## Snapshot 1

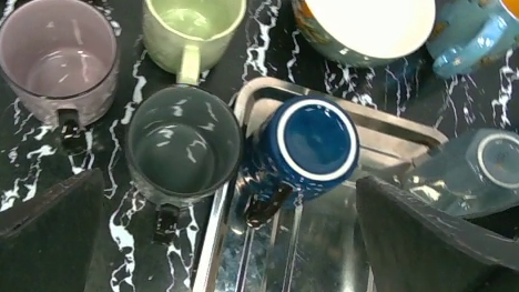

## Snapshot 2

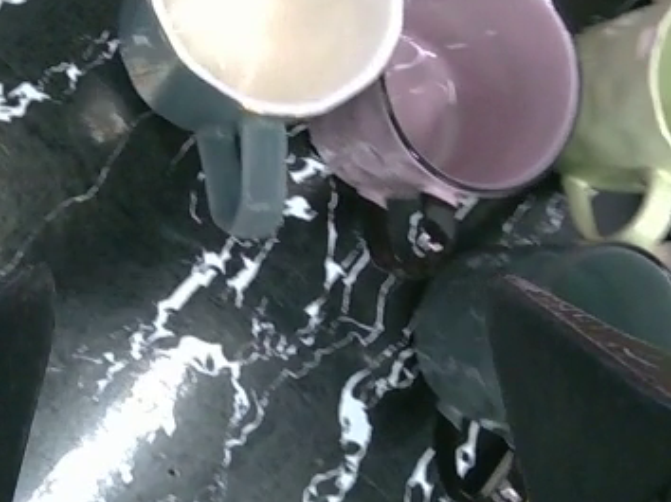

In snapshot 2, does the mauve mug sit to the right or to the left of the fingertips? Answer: Right.
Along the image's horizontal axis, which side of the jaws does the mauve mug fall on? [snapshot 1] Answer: Left.
